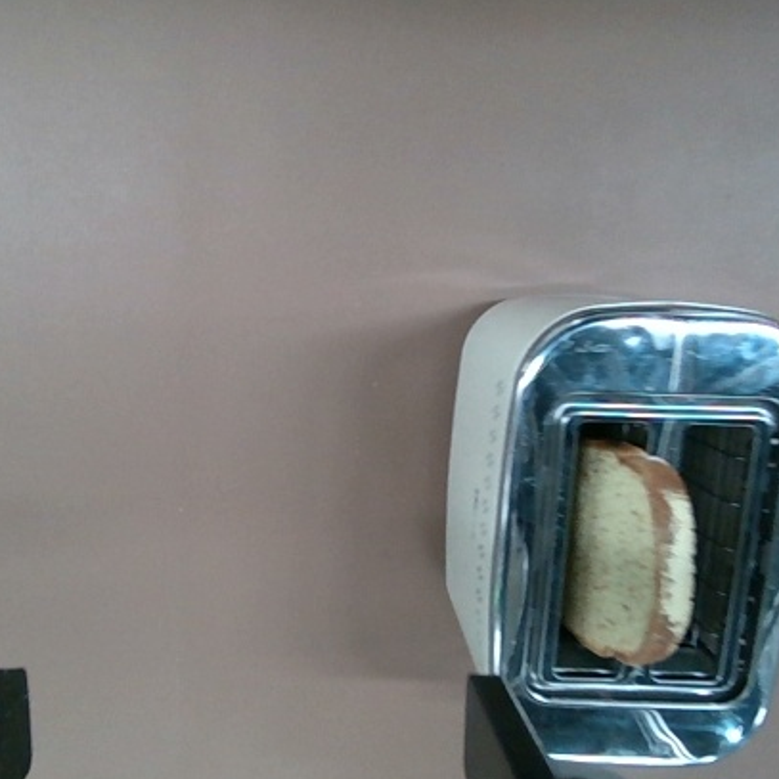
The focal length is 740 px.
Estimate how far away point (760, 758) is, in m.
0.593
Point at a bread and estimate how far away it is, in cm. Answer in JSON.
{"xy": [628, 598], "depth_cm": 35.2}
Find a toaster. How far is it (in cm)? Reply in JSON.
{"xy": [709, 387], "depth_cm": 35.6}
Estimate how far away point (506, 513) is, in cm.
38.0
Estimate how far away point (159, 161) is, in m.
0.520
